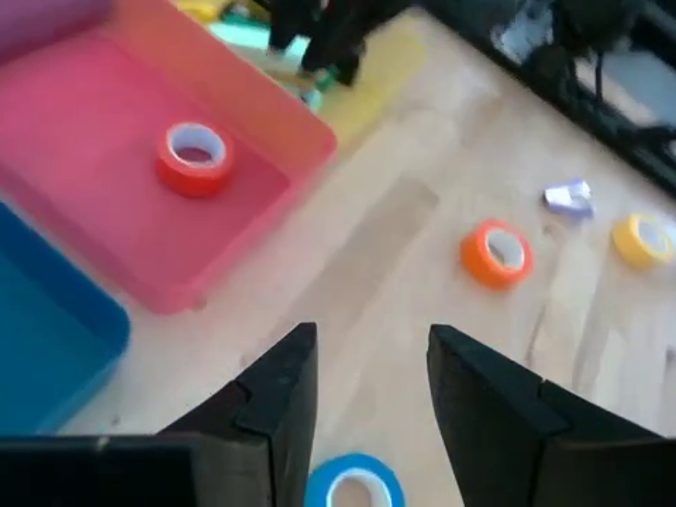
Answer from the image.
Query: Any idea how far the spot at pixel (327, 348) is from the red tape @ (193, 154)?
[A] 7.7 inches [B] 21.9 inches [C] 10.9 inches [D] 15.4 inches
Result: [A]
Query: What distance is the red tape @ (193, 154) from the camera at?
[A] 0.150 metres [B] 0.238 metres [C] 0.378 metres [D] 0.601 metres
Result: [C]
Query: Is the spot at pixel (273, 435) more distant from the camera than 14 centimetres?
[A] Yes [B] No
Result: [B]
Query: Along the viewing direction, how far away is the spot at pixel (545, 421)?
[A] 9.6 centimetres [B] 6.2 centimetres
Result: [B]
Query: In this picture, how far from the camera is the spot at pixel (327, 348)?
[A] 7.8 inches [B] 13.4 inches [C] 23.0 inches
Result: [B]
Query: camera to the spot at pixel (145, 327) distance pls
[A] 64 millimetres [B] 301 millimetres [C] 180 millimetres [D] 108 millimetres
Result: [B]
